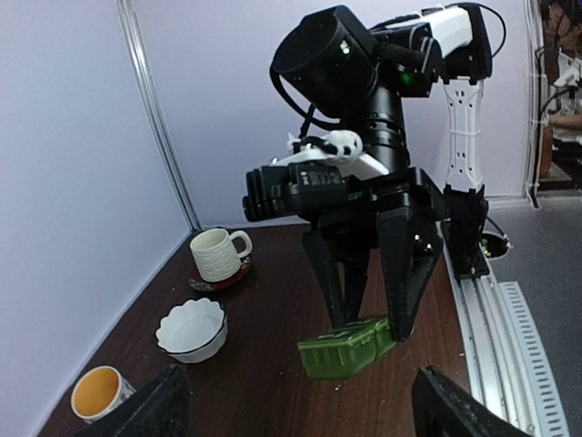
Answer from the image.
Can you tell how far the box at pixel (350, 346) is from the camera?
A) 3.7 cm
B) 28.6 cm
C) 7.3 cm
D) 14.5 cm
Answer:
D) 14.5 cm
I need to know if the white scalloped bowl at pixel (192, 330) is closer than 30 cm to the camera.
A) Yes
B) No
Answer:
B) No
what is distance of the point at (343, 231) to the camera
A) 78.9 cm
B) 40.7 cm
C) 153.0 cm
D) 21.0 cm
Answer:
D) 21.0 cm
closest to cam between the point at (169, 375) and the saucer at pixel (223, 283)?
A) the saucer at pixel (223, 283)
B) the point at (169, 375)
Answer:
B) the point at (169, 375)
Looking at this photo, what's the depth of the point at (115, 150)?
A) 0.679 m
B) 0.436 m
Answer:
A) 0.679 m
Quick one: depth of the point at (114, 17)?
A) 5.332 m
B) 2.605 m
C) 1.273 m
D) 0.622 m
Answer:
D) 0.622 m
